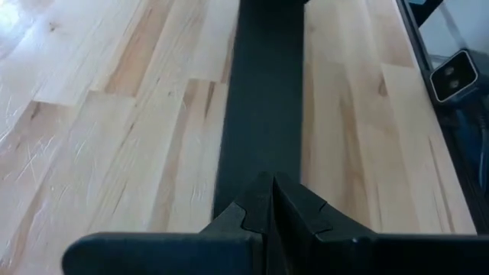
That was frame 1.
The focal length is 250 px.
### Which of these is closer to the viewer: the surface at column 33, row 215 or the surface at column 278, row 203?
The surface at column 278, row 203

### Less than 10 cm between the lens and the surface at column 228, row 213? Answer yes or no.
Yes

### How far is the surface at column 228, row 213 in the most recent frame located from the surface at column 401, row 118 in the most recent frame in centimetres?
26.4 cm

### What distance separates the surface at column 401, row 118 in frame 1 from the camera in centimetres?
26.4 cm

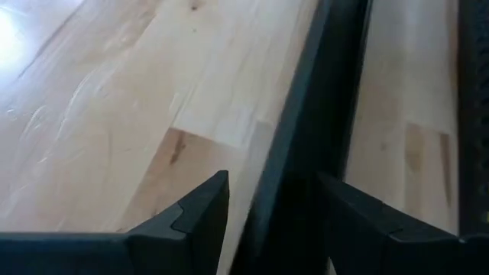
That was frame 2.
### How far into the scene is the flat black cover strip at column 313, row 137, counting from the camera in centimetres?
13.7 cm

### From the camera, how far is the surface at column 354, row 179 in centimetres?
13.2 cm

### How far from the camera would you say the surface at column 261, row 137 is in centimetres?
13.6 cm

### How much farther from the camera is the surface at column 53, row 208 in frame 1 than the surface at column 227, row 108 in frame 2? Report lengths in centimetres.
3.8 cm

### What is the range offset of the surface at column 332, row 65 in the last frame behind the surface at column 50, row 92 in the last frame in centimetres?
2.9 cm

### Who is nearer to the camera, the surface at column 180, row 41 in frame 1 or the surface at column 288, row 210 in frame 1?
The surface at column 288, row 210 in frame 1

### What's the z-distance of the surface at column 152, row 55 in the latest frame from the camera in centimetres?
15.1 cm

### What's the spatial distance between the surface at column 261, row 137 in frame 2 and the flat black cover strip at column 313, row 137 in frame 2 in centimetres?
2.9 cm

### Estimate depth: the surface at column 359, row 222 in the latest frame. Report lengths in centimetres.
6.9 cm

